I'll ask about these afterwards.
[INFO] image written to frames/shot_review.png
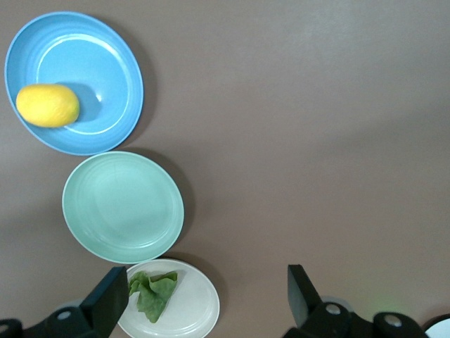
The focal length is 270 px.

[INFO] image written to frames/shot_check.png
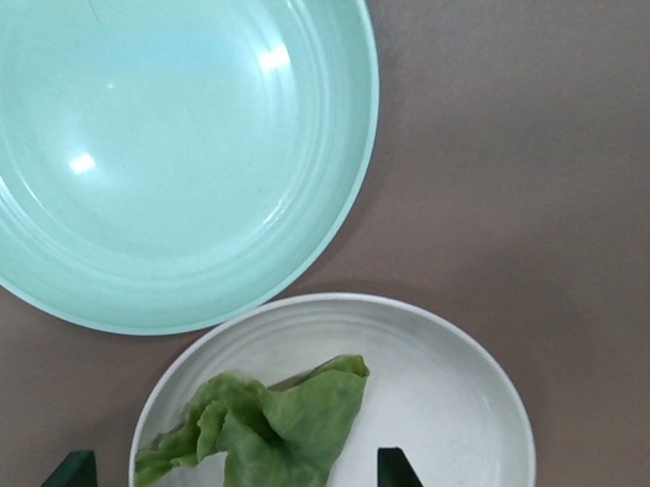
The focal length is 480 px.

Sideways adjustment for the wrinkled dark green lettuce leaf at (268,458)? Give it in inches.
Estimate: 0.4 inches right.

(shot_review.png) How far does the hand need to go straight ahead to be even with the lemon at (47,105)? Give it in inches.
9.1 inches from the fingertips.

